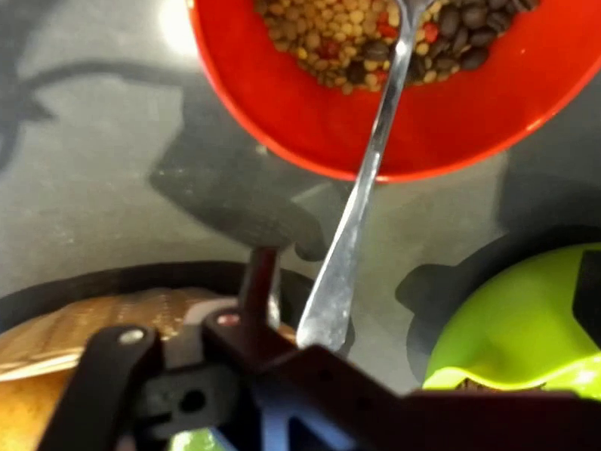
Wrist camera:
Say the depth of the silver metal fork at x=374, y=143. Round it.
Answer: 19 centimeters
